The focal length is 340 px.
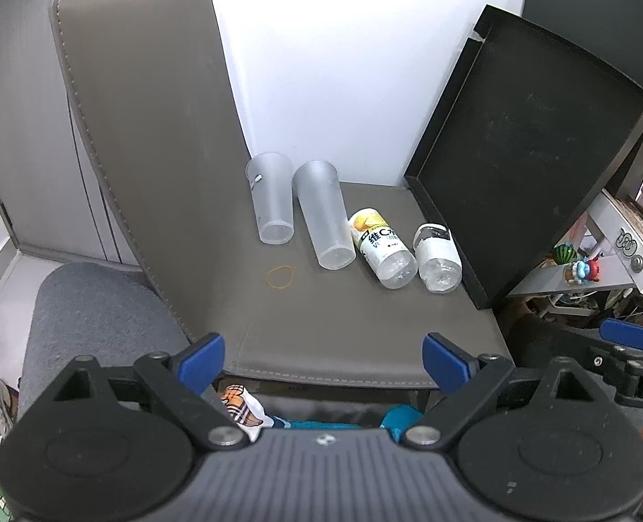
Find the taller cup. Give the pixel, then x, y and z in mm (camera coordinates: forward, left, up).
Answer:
[324, 215], at (520, -4, 70)

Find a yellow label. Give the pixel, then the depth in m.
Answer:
(380, 246), 0.482 m

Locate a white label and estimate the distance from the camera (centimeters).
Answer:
(437, 253), 47.5 centimeters

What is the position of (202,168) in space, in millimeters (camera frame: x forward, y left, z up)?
(404, 152, 118)

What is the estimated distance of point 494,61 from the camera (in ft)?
1.425

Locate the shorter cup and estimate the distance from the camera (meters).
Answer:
[273, 199], 0.516 meters

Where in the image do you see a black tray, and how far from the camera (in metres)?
(532,145), 0.385 metres

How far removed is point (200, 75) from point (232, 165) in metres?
0.163

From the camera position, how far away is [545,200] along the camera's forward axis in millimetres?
372

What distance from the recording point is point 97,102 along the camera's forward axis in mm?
184

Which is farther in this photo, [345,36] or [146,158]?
[345,36]

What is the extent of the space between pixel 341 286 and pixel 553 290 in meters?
0.313

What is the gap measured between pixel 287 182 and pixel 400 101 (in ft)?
0.863

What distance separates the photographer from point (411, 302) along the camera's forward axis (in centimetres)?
48.1

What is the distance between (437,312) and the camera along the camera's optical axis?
473 mm

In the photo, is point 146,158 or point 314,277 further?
point 314,277

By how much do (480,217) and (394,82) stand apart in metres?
0.283

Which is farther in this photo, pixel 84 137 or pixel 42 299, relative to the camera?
pixel 42 299

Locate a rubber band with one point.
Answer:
[281,275]

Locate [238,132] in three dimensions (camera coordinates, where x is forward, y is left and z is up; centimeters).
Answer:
(54.9, 14.6, 22.3)

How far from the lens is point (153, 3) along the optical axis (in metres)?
0.235

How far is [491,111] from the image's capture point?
0.455 meters

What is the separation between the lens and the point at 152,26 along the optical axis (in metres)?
0.243
